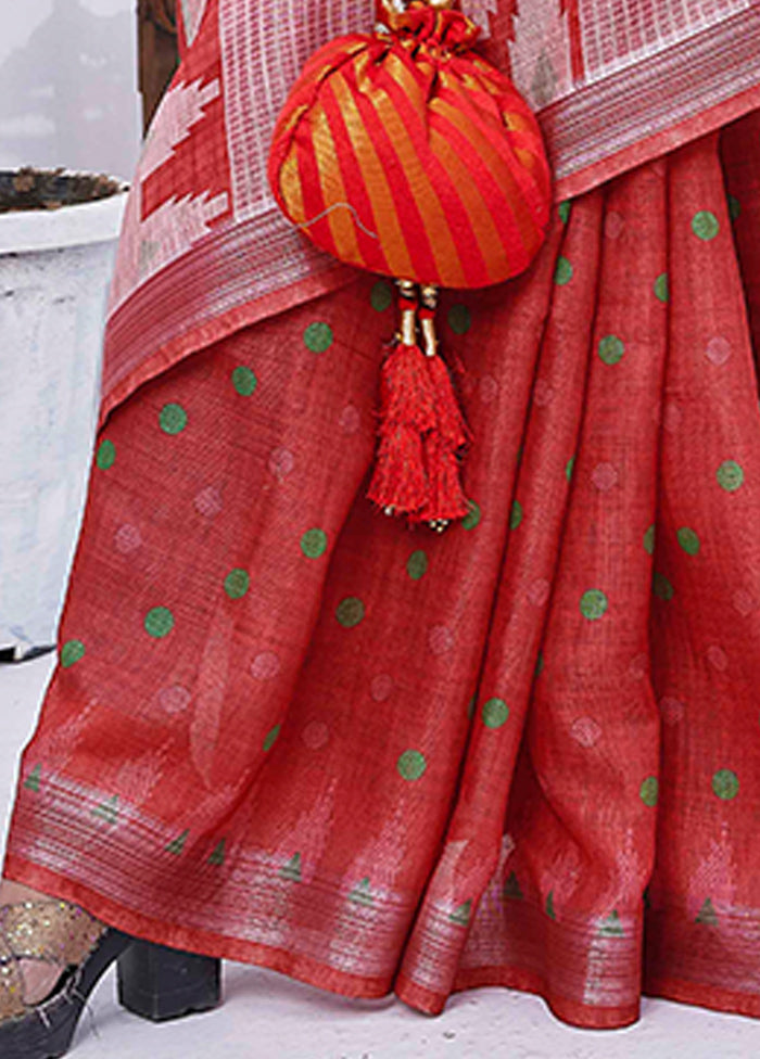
distance camera the chunky shoe heel at [166, 981]

144cm

distance camera the point at [548, 743]

146cm

distance camera the red thread tassel at [404, 432]

139cm

